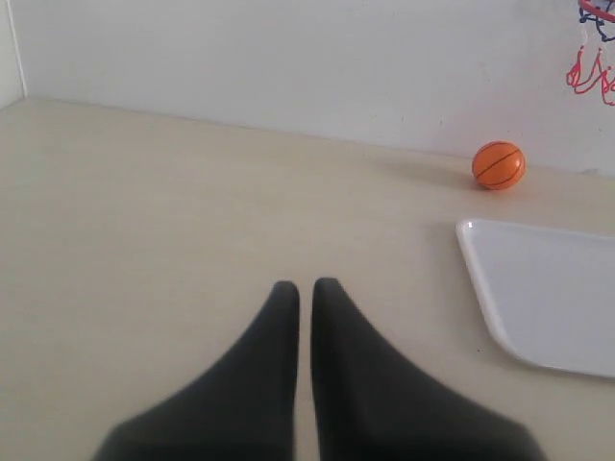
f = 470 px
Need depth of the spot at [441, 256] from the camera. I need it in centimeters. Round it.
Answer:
47
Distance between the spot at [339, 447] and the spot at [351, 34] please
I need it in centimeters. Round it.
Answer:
61
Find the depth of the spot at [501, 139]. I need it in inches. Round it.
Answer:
26
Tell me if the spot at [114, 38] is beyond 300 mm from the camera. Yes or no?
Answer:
Yes.
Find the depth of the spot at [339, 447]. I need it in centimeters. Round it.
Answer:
7
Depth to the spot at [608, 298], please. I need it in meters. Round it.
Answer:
0.44
